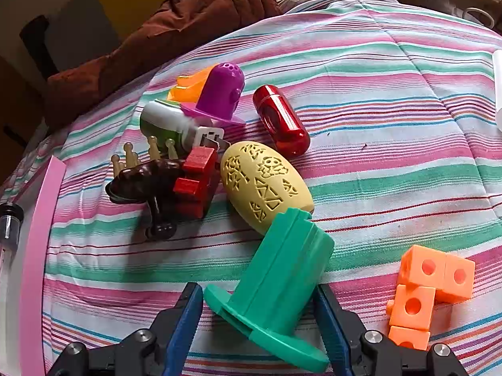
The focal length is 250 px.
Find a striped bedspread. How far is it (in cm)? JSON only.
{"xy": [399, 168], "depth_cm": 14.1}
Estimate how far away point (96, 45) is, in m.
0.622
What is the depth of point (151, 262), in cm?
16.7
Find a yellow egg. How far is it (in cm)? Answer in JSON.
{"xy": [265, 184], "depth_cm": 13.3}
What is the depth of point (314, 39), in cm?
22.9
